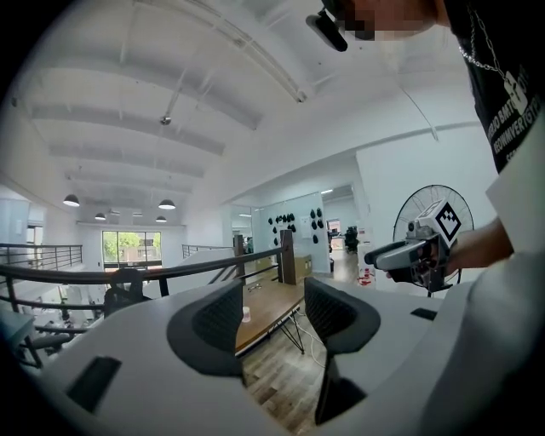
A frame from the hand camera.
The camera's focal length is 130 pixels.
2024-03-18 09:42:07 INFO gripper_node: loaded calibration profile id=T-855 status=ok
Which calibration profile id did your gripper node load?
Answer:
Your gripper node loaded calibration profile T-855.
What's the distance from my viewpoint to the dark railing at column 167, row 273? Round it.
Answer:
0.7 m from the camera.
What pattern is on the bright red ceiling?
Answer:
The ceiling isn't red; it's white.
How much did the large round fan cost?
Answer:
Can't tell from a photo.
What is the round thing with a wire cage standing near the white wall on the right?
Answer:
It is a large fan.
